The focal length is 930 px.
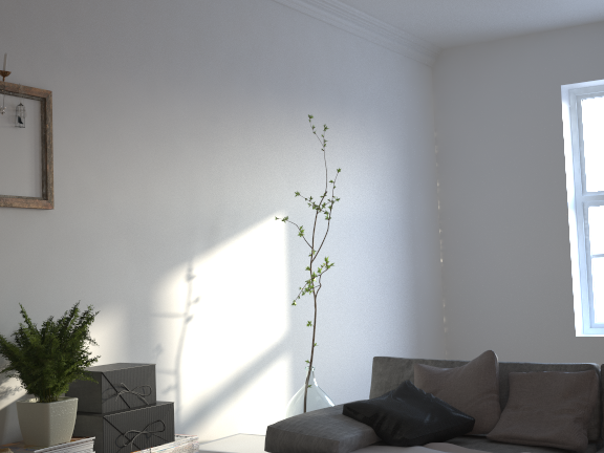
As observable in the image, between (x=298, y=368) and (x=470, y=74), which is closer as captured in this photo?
(x=298, y=368)

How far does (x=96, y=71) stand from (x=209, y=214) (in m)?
0.95

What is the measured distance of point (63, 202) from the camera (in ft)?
12.0

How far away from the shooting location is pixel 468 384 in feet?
13.8

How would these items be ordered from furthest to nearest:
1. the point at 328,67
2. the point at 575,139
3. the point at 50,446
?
the point at 575,139, the point at 328,67, the point at 50,446

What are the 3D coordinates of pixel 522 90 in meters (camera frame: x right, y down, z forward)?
(1.55, -0.96, 6.62)

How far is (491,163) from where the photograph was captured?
265 inches

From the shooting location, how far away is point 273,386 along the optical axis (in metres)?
4.88

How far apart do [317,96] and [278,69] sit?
428 millimetres

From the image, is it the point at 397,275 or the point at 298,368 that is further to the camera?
the point at 397,275

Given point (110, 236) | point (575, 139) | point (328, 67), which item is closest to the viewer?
point (110, 236)

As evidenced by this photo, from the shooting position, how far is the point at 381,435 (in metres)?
3.88

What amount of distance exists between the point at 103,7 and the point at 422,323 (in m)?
3.51

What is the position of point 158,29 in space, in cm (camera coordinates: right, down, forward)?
(-66, -91, 423)

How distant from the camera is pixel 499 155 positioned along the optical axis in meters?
6.69

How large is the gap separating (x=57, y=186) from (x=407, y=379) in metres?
1.93

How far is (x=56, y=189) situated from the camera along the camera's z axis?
142 inches

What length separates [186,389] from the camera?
4250mm

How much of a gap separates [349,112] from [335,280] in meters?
1.07

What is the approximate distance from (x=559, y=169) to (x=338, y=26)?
1907 millimetres

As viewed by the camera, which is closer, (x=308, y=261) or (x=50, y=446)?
(x=50, y=446)

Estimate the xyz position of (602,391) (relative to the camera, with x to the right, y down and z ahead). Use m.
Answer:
(1.28, 0.71, 4.08)

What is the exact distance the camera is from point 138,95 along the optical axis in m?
4.08
